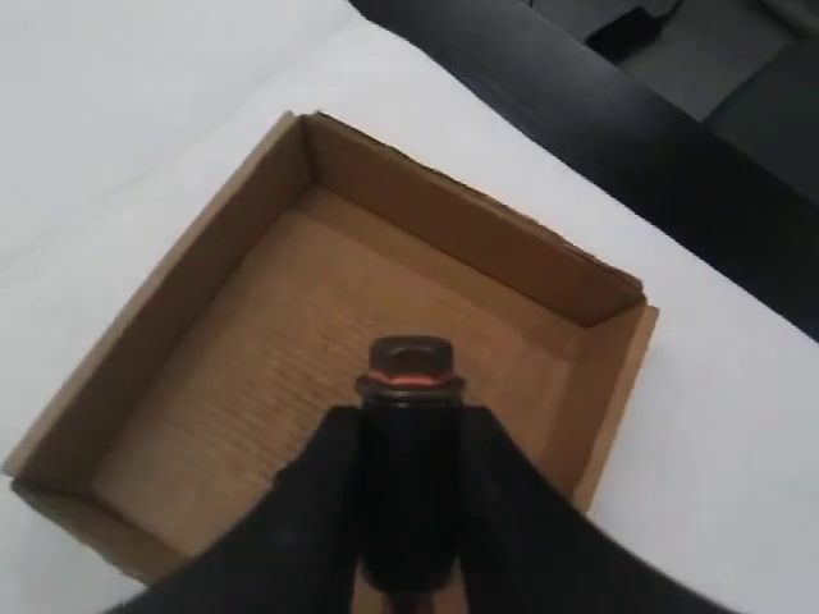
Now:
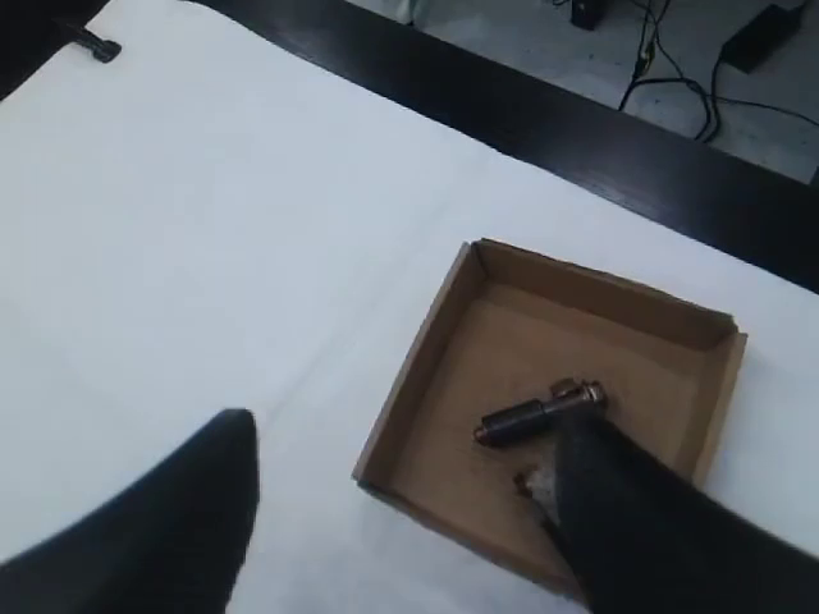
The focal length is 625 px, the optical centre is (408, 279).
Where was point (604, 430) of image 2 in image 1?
on the gripper
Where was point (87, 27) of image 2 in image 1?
out of view
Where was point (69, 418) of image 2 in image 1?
out of view
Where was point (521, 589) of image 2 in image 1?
out of view
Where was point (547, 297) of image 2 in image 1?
[393, 222]
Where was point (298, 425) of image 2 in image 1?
out of view
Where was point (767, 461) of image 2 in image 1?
[647, 484]
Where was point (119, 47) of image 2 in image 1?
out of view
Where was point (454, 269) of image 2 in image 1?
[261, 146]
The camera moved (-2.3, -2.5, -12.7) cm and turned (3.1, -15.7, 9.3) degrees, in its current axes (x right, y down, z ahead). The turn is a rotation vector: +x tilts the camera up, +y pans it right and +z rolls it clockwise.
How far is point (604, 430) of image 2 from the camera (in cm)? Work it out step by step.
In image 1: it moves with the camera, so can't triangulate
Estimated depth ≈ 10.5 cm
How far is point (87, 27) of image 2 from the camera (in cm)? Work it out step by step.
In image 1: out of view, so can't triangulate
Estimated depth ≈ 57.1 cm
